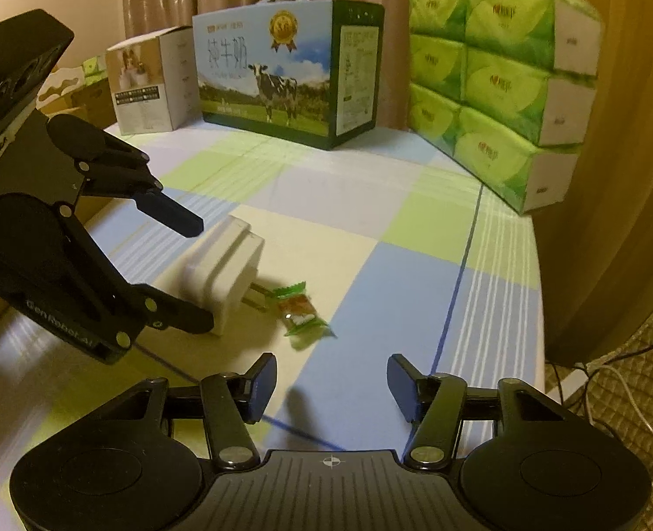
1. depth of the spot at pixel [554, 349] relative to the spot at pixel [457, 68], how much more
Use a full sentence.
Subtracting the depth of the spot at pixel [457, 68] from that of the spot at pixel [554, 349] gives 11.4 inches.
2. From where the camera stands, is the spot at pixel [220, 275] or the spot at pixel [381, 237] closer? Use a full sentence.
Measured from the camera, the closer of the spot at pixel [220, 275] and the spot at pixel [381, 237] is the spot at pixel [220, 275].
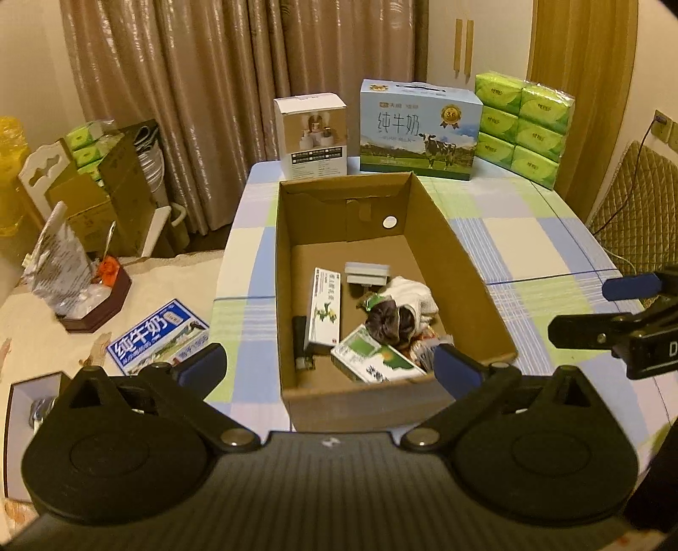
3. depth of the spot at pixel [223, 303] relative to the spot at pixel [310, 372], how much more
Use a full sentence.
Subtracting the depth of the spot at pixel [310, 372] from that of the spot at pixel [223, 303] gives 3.6 inches.
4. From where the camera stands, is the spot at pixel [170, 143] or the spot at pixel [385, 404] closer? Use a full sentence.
Measured from the camera, the closer of the spot at pixel [170, 143] and the spot at pixel [385, 404] is the spot at pixel [385, 404].
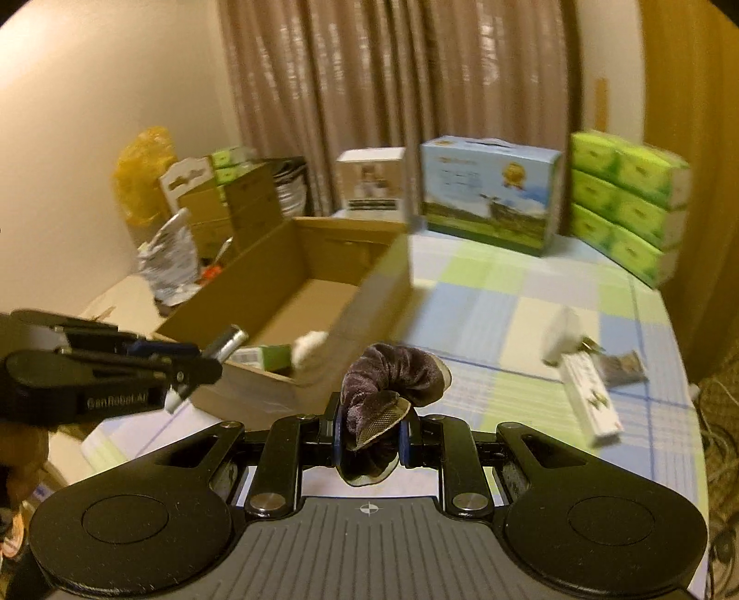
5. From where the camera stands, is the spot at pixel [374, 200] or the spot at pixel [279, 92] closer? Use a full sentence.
Measured from the camera, the closer of the spot at pixel [374, 200] and the spot at pixel [279, 92] is the spot at pixel [374, 200].
